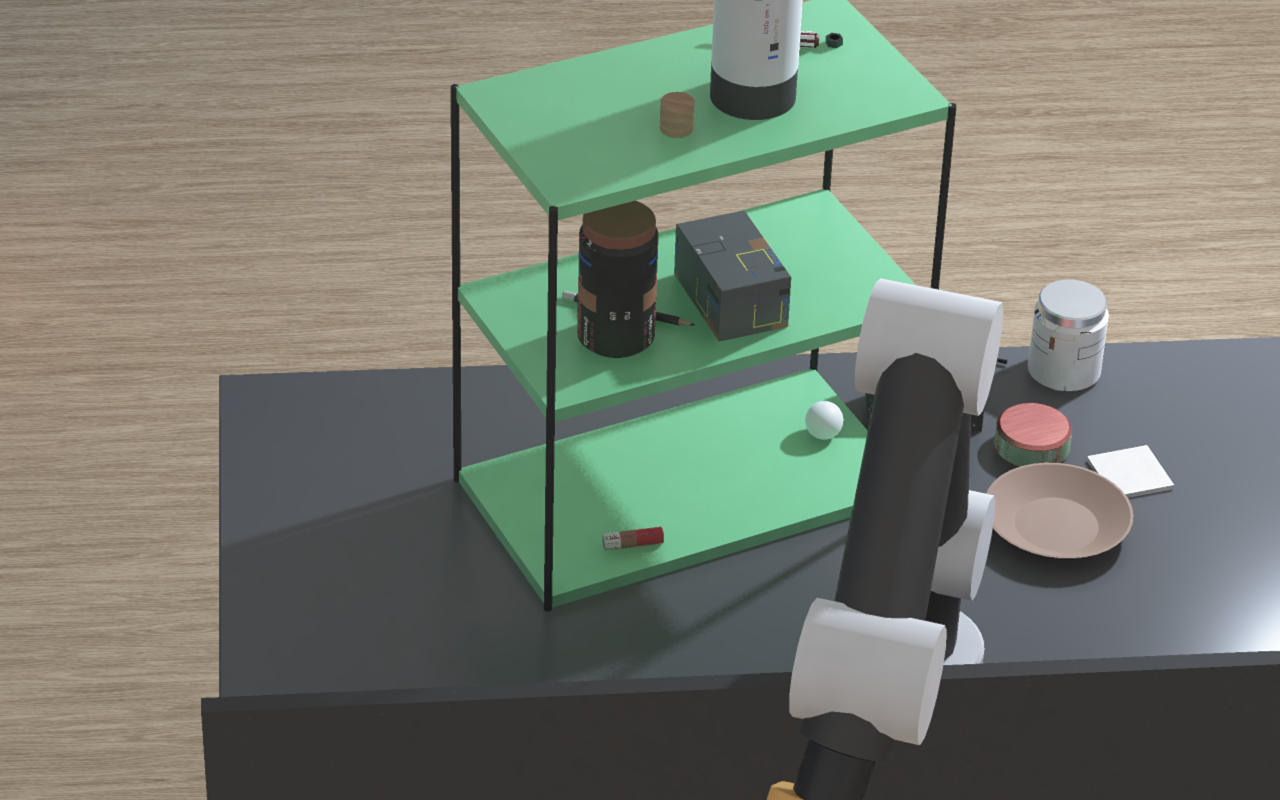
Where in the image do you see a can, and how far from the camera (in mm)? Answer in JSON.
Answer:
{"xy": [1032, 435], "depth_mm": 3953}

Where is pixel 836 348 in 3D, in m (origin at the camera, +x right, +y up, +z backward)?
(0.289, 0.076, -5.195)

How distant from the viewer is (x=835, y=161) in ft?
18.308

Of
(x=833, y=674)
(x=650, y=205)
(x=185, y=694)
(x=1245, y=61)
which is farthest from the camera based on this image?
(x=1245, y=61)

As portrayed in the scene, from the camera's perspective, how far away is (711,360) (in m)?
3.663

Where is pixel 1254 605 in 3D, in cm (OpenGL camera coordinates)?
(65.8, -22.0, -378.8)

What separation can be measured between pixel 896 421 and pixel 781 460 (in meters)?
0.697

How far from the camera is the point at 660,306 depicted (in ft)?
12.253

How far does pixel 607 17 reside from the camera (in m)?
5.900

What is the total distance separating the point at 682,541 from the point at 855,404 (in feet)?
1.099

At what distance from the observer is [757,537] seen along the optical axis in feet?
12.590

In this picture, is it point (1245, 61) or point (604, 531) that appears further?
point (1245, 61)

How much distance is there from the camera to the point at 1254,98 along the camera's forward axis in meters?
5.756

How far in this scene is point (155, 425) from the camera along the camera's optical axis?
16.436 feet

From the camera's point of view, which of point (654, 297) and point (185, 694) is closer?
point (654, 297)

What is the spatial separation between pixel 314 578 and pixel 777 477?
52.8cm

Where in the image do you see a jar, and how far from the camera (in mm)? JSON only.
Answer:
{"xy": [617, 280], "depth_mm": 3593}

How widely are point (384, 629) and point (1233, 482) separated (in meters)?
0.972

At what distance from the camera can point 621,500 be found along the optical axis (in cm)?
387.4
